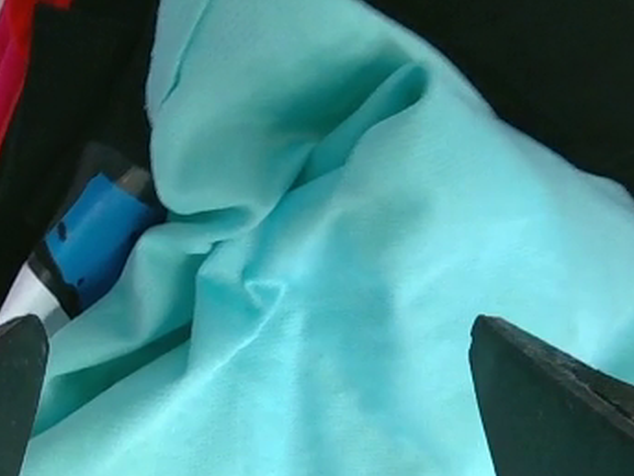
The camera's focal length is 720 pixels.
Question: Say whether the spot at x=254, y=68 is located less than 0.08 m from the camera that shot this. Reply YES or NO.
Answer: NO

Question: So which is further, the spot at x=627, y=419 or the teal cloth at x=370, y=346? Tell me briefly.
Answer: The teal cloth at x=370, y=346 is the more distant one.

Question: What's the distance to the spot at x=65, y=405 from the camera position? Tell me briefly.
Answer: 0.196 m, roughly.

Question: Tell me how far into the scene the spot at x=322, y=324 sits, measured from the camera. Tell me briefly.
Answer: 0.204 m, roughly.

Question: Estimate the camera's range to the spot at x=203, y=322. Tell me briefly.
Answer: I'd say 0.192 m.

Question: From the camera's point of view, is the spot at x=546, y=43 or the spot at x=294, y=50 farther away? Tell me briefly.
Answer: The spot at x=546, y=43 is more distant.

